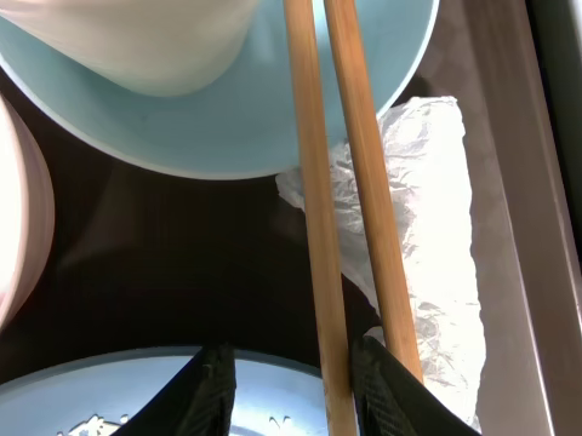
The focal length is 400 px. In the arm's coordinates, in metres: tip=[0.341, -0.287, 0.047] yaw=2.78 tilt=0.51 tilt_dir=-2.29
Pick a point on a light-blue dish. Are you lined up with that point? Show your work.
Light-blue dish: pixel (201, 121)
Where the gripper would land: (261, 313)
Error right in the picture ~ -0.022 m
Error up in the picture ~ 0.067 m
Picture right, in the arm's axes = (cos(yaw), sin(yaw)) = (cos(2.78), sin(2.78)) = (-0.935, 0.354)
Picture up, in the arm's axes = (-sin(yaw), cos(yaw)) = (-0.354, -0.935)
Move = error right * picture right + error up * picture up = -0.022 * (-0.935, 0.354) + 0.067 * (-0.354, -0.935) = (-0.003, -0.070) m
Goal = tip + move = (0.341, -0.287) + (-0.003, -0.070) = (0.338, -0.357) m
Length of the move = sqrt((-0.003)**2 + (-0.070)**2) = 0.070 m
Lined up (within 0.02 m)? 0.070 >= 0.02, so no
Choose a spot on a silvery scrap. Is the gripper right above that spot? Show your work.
Silvery scrap: pixel (431, 218)
Where the gripper would land: (261, 313)
Error right in the picture ~ 0.046 m
Error up in the picture ~ 0.034 m
Picture right, in the arm's axes = (cos(yaw), sin(yaw)) = (cos(2.78), sin(2.78)) = (-0.935, 0.354)
Picture up, in the arm's axes = (-sin(yaw), cos(yaw)) = (-0.354, -0.935)
Move = error right * picture right + error up * picture up = 0.046 * (-0.935, 0.354) + 0.034 * (-0.354, -0.935) = (-0.055, -0.016) m
Goal = tip + move = (0.341, -0.287) + (-0.055, -0.016) = (0.286, -0.303) m
Length of the move = sqrt((-0.055)**2 + (-0.016)**2) = 0.057 m
Lined up (within 0.02 m)? 0.057 >= 0.02, so no
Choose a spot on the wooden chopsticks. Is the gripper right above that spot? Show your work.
Wooden chopsticks: pixel (315, 242)
Where the gripper would land: (261, 313)
Error right in the picture ~ 0.006 m
Error up in the picture ~ 0.028 m
Picture right, in the arm's axes = (cos(yaw), sin(yaw)) = (cos(2.78), sin(2.78)) = (-0.935, 0.354)
Picture up, in the arm's axes = (-sin(yaw), cos(yaw)) = (-0.354, -0.935)
Move = error right * picture right + error up * picture up = 0.006 * (-0.935, 0.354) + 0.028 * (-0.354, -0.935) = (-0.016, -0.024) m
Goal = tip + move = (0.341, -0.287) + (-0.016, -0.024) = (0.325, -0.311) m
Length of the move = sqrt((-0.016)**2 + (-0.024)**2) = 0.029 m
Lined up (within 0.02 m)? 0.029 >= 0.02, so no
